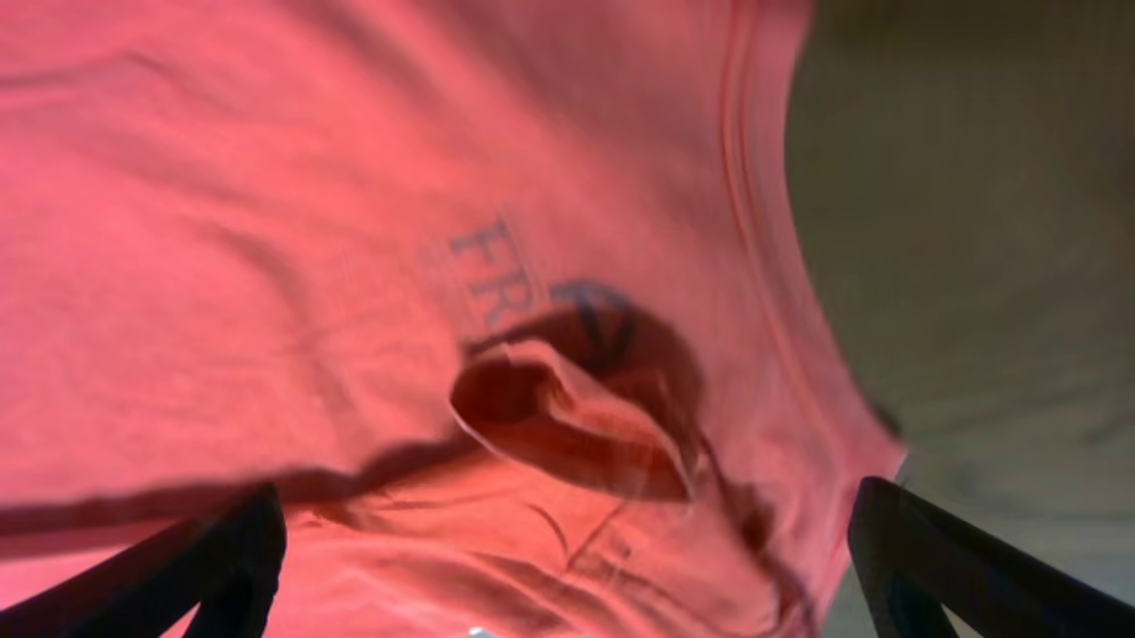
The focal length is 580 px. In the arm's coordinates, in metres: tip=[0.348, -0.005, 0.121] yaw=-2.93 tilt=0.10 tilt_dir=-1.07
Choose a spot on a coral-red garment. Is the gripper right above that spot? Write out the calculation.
Coral-red garment: at (403, 280)
Spot straight below the gripper: (574, 293)
Gap right in the image ≈ -0.066 m
Gap up in the image ≈ 0.004 m
Image right, in the arm's axes = (cos(yaw), sin(yaw)) = (cos(-2.93), sin(-2.93)) = (-0.978, -0.210)
Image up, in the arm's axes = (-sin(yaw), cos(yaw)) = (0.210, -0.978)
Move = gap right · image right + gap up · image up = -0.066 · (-0.978, -0.210) + 0.004 · (0.210, -0.978) = (0.065, 0.010) m
Target = tip + move = (0.348, -0.005) + (0.065, 0.010) = (0.413, 0.005) m
Length of the move = √(0.065² + 0.010²) = 0.066 m
Lined up (within 0.02 m)? 0.066 ≥ 0.02, so no
